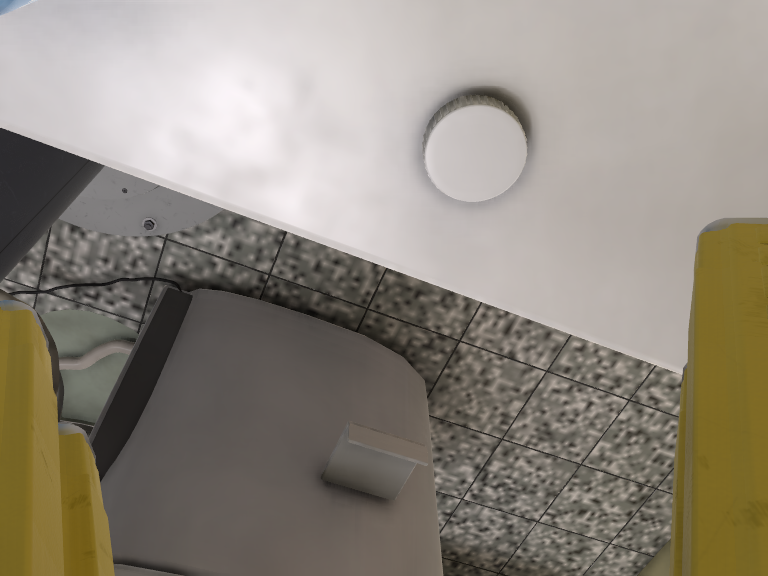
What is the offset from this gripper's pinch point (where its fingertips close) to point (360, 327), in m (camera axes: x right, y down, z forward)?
(-0.045, 0.066, 1.306)

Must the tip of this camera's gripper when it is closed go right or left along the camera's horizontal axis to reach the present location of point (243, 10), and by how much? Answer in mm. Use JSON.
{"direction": "left", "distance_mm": 62}

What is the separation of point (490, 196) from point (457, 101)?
49 millimetres

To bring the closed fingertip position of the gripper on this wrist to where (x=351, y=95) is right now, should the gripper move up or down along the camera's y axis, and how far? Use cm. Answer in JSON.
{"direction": "up", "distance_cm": 10.6}

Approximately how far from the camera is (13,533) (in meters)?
0.084

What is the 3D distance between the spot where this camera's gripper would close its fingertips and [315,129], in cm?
23.3

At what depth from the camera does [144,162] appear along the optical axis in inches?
14.44

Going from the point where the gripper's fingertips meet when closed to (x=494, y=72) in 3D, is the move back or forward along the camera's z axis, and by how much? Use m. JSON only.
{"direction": "forward", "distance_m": 0.199}

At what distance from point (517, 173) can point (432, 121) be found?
0.049 metres

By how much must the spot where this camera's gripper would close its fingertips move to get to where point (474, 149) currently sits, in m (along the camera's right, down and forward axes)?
(0.046, -0.080, 0.201)

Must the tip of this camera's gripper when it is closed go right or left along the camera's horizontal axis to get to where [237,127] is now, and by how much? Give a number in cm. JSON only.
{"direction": "left", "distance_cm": 7.0}

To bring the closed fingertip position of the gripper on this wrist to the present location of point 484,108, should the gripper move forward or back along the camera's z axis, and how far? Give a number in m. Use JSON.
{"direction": "forward", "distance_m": 0.191}

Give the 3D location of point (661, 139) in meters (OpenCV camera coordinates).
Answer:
(0.139, -0.074, 0.362)

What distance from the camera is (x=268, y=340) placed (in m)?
1.294

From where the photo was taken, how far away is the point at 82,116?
0.355 meters

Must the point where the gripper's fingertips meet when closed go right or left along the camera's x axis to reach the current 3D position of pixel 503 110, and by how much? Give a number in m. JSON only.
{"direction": "right", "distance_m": 0.058}

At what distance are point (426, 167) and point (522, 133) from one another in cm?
4.8

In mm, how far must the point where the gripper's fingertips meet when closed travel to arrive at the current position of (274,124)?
237

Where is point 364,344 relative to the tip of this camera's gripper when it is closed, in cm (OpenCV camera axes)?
(-3.6, 9.7, 126.1)

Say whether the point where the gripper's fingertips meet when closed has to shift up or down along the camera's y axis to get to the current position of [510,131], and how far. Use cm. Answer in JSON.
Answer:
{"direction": "up", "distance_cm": 8.7}
